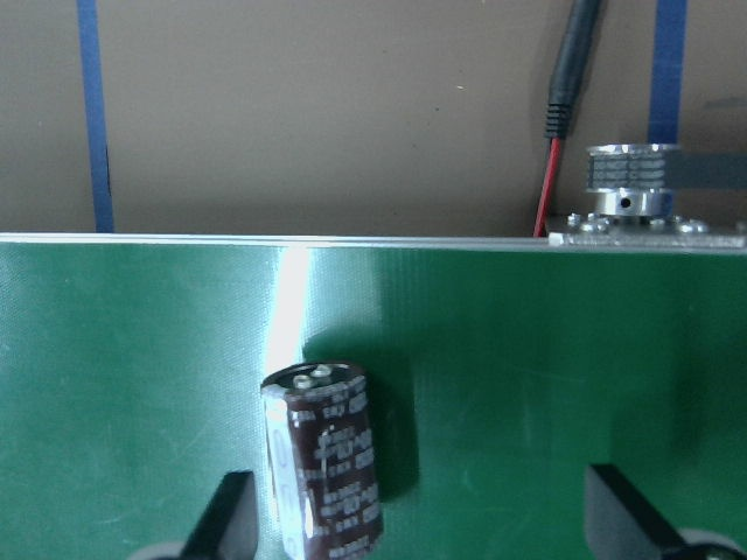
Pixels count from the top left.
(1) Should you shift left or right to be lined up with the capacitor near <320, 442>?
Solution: left
